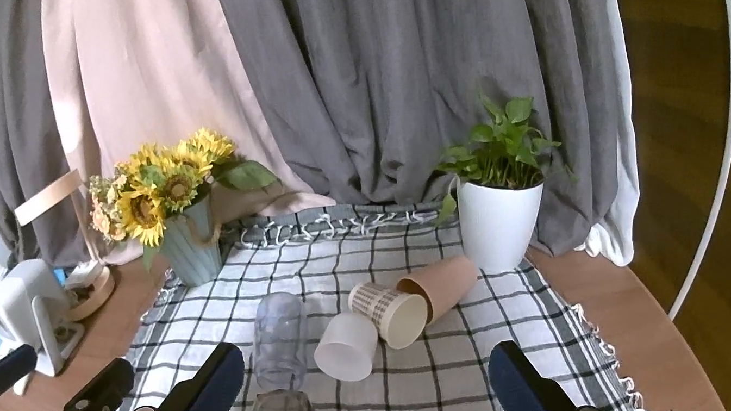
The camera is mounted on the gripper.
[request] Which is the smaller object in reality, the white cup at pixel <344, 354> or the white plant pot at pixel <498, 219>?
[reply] the white cup
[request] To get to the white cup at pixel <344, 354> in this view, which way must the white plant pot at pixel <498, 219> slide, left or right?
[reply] left
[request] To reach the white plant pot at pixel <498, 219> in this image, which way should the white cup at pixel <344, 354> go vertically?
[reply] up
